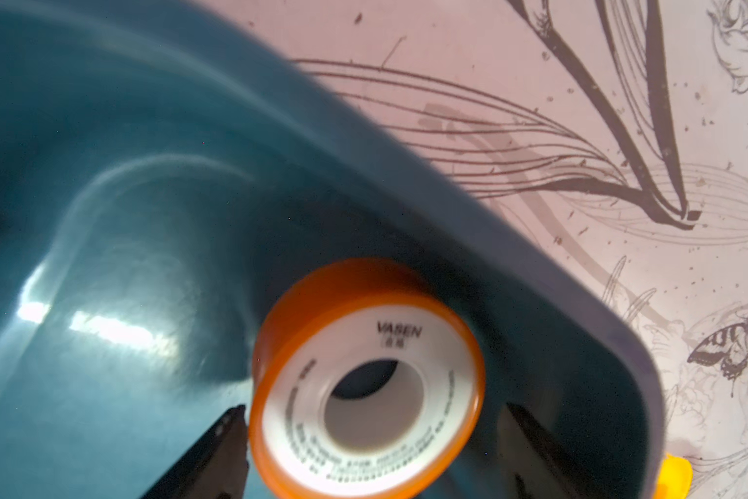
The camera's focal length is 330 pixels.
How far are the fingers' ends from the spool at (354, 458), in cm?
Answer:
1.1
